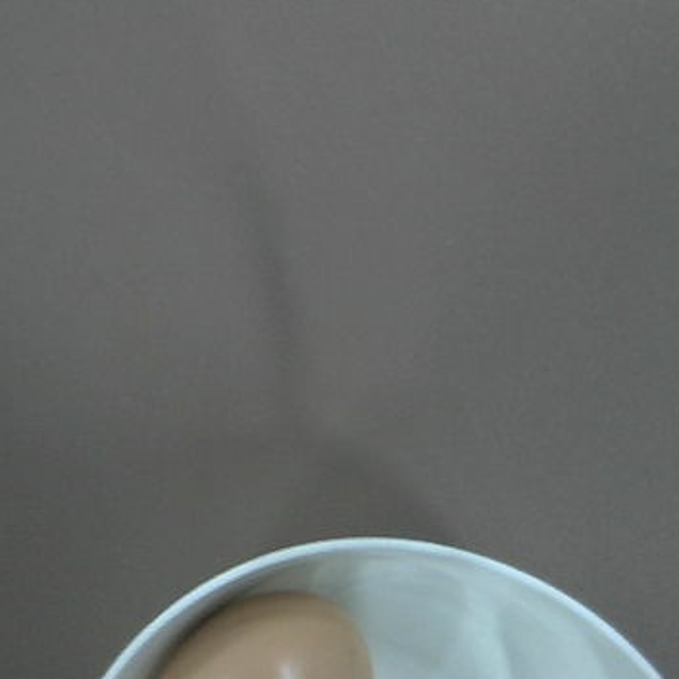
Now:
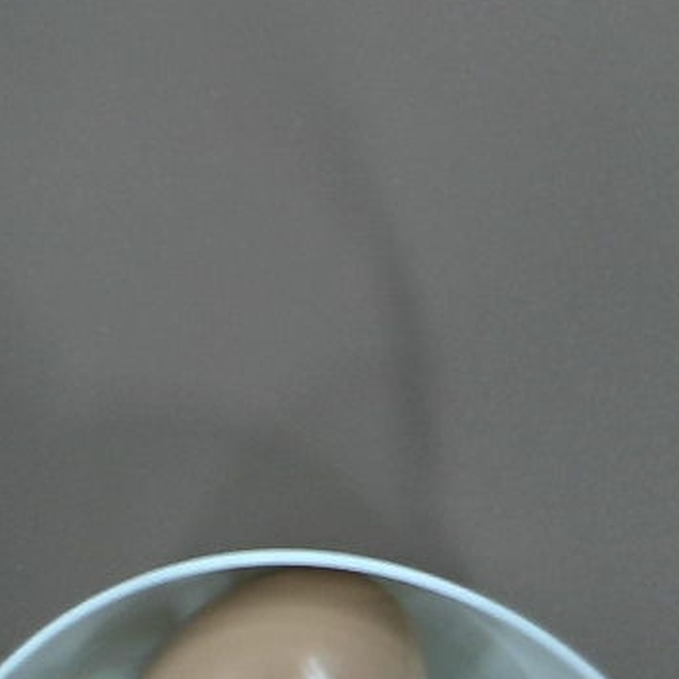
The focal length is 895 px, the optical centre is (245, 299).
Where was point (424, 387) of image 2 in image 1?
[470, 413]
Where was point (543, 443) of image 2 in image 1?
[569, 461]
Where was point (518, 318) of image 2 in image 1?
[549, 356]
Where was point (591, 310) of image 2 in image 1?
[609, 351]
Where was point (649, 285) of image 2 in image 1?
[657, 331]
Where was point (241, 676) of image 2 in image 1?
[331, 642]
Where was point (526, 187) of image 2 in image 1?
[556, 248]
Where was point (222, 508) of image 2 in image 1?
[299, 512]
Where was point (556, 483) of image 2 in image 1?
[580, 495]
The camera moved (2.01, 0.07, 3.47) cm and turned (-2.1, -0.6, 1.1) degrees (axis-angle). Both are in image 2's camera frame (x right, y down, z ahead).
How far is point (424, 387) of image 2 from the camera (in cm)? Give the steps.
Match in image 1: (470, 413)
Lens distortion: small
Corrected for the turn = (470, 413) rotated by (2.1, 0.6, -1.1) degrees = (481, 376)
Disparity in x = 481 - 424 = 57 px
Pixels from centre = 481 - 245 = 236 px
Depth = (focal length * move right - pixels from centre * move ahead) / disparity = (895 * 2.01 - 236 * 3.47) / 57 = (1798.95 - 818.92) / 57 = 980.03 / 57 = 17.2 cm
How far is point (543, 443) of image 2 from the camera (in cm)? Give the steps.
Match in image 1: (569, 461)
Lens distortion: small
Corrected for the turn = (569, 461) rotated by (2.1, 0.6, -1.1) degrees = (580, 422)
Disparity in x = 580 - 543 = 37 px
Pixels from centre = 580 - 245 = 335 px
Depth = (focal length * move right - pixels from centre * move ahead) / disparity = (895 * 2.01 - 335 * 3.47) / 37 = (1798.95 - 1162.45) / 37 = 636.5 / 37 = 17.2 cm
